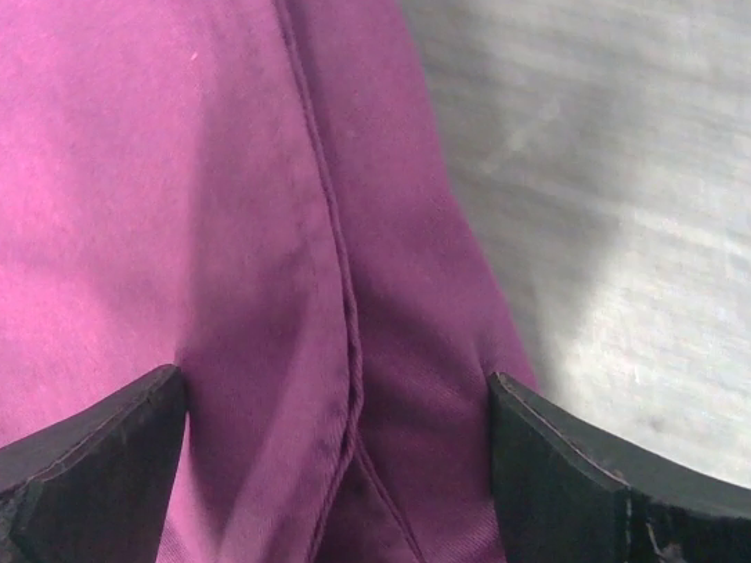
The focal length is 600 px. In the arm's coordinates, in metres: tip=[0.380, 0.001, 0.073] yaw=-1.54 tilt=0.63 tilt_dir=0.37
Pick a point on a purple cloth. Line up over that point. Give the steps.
Purple cloth: at (104, 170)
Going straight down, the gripper lands at: (333, 376)
Error right in the image: about -0.074 m
Error up in the image: about 0.050 m
Image right, in the arm's axes = (cos(yaw), sin(yaw)) = (cos(-1.54), sin(-1.54)) = (0.031, -1.000)
Image up, in the arm's axes = (-sin(yaw), cos(yaw)) = (1.000, 0.031)
Move = error right * image right + error up * image up = -0.074 * (0.031, -1.000) + 0.050 * (1.000, 0.031) = (0.048, 0.076) m
Goal = tip + move = (0.380, 0.001) + (0.048, 0.076) = (0.428, 0.077) m
Length of the move = sqrt(0.048^2 + 0.076^2) = 0.090 m
Already lined up (within 0.02 m)? 0.090 >= 0.02, so no
